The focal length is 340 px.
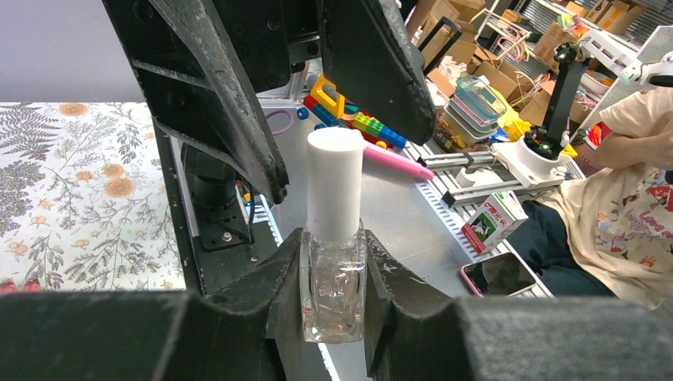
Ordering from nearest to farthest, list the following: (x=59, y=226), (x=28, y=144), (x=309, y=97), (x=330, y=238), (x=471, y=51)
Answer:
(x=330, y=238) < (x=59, y=226) < (x=28, y=144) < (x=309, y=97) < (x=471, y=51)

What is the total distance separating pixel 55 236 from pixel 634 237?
1142mm

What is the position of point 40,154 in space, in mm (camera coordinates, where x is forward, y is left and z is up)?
(526, 465, 62)

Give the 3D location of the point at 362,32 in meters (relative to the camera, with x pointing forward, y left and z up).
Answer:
(0.110, -0.008, 0.053)

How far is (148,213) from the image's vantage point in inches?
20.15

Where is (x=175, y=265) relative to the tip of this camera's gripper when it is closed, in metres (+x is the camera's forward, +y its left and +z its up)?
(0.322, 0.223, -0.080)

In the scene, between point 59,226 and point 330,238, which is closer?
point 330,238

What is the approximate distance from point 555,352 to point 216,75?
0.280ft

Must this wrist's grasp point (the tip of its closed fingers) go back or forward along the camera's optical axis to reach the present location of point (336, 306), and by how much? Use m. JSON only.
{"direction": "back", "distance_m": 0.042}

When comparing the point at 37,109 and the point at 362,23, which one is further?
the point at 37,109

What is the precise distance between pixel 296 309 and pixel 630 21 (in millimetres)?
4061

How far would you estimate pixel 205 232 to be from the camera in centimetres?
50.8

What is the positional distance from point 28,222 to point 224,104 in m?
0.533

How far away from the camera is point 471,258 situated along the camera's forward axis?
0.650 m

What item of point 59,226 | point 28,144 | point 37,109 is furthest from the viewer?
point 37,109

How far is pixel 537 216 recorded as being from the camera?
2.717 feet

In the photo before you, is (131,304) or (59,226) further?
(59,226)

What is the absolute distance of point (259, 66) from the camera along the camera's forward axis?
0.491 feet

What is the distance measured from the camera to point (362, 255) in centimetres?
10.9

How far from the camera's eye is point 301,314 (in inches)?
4.38

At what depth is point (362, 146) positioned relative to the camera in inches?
3.62

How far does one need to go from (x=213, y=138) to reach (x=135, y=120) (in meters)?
0.639

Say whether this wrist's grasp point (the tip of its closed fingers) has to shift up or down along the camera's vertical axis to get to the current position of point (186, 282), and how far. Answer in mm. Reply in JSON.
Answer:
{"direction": "down", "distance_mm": 101}

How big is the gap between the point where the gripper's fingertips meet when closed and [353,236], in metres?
0.043

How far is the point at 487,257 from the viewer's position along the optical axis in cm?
66.4

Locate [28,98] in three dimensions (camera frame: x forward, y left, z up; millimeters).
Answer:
(613, 561, 173)

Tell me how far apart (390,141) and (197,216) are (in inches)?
17.73
